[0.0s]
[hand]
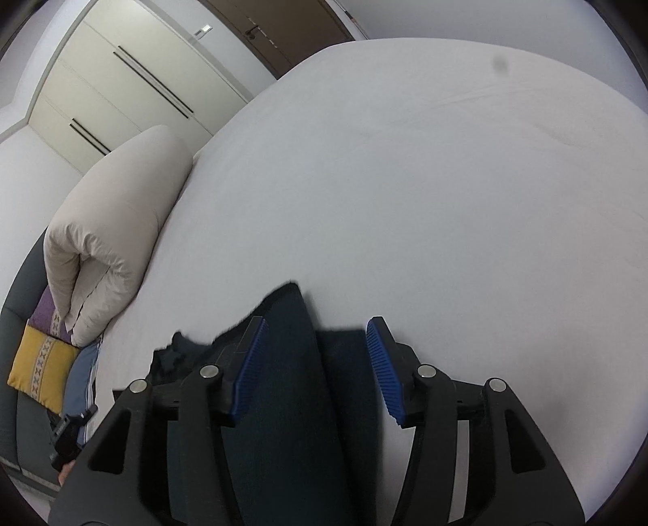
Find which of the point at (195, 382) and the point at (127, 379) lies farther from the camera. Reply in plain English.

The point at (127, 379).

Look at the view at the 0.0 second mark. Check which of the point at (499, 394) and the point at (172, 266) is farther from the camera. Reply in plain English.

It's the point at (172, 266).

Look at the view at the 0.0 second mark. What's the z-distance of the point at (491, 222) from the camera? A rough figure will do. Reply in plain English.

About 0.15 m.

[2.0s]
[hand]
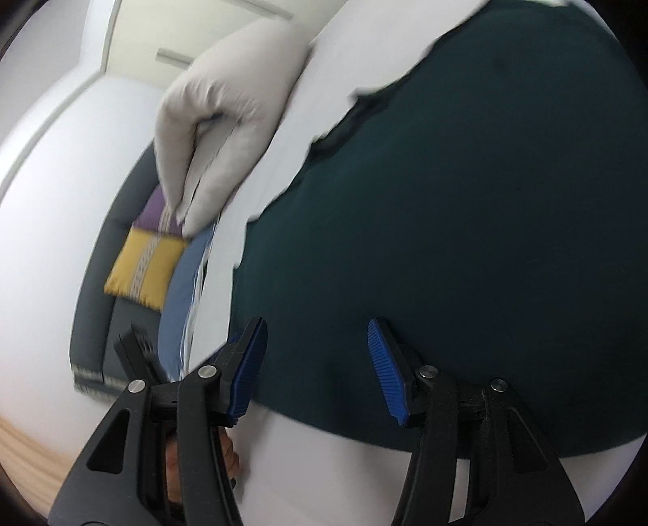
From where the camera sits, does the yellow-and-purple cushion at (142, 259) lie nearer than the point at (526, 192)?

no

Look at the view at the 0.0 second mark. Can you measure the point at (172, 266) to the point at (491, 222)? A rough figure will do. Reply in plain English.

That's roughly 0.55 m.

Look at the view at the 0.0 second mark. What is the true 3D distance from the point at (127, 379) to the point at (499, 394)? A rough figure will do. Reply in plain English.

Estimated: 0.62 m.

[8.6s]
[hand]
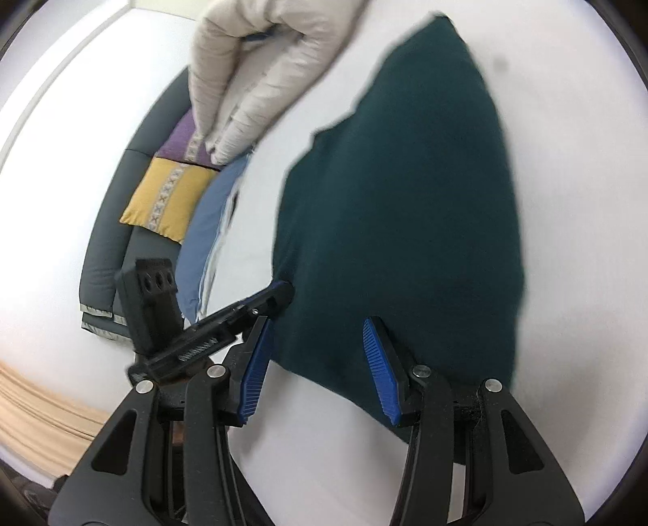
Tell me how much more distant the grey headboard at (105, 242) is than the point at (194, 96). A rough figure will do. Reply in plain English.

Something like 0.34 m.

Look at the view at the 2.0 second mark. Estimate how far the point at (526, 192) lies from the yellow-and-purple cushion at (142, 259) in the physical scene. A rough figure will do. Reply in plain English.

That's roughly 1.44 m.

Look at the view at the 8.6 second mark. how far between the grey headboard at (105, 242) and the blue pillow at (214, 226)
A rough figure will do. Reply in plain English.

Around 0.81 m, point to point.

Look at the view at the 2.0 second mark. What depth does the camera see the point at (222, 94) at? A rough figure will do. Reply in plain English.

The point at (222, 94) sits about 0.46 m away.

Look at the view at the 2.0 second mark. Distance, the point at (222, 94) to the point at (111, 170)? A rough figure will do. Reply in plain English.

2.10 m

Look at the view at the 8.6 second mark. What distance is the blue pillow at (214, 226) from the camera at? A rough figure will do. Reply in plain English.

Estimated at 0.96 m.

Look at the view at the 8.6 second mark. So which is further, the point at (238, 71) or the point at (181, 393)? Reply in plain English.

The point at (238, 71) sits farther back.

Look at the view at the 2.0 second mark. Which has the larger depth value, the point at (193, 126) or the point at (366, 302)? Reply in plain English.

Probably the point at (193, 126).

